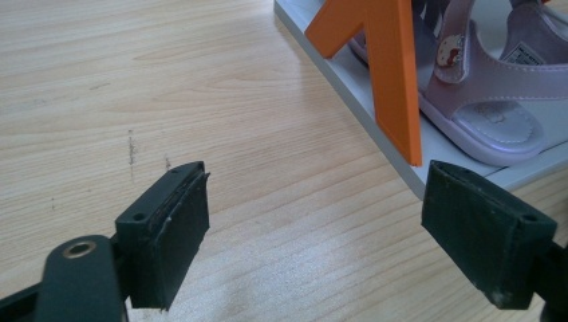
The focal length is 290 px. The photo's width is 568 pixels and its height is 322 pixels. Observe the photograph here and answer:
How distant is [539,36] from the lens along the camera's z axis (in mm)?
165

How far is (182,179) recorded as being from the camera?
81 millimetres

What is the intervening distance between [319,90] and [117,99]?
5.83 inches

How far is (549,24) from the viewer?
0.160m

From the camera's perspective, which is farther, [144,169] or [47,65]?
[47,65]

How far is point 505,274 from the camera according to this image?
0.216ft

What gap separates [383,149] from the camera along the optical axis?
0.602 feet

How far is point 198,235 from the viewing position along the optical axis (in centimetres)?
8.8

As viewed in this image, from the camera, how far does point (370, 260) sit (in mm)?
147

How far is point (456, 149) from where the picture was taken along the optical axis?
0.580 ft

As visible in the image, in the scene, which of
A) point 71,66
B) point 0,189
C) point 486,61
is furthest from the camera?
point 71,66

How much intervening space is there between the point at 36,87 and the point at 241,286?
21.5cm

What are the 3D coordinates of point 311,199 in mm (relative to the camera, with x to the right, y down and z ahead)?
(15, 22, 166)

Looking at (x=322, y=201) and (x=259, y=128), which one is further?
(x=259, y=128)

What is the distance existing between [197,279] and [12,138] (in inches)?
6.28

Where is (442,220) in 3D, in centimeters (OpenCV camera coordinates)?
(4.8, 1.8, 8.9)

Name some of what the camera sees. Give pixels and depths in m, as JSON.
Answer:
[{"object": "orange corner post", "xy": [391, 74], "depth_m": 0.155}]

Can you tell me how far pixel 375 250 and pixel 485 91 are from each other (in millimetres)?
98
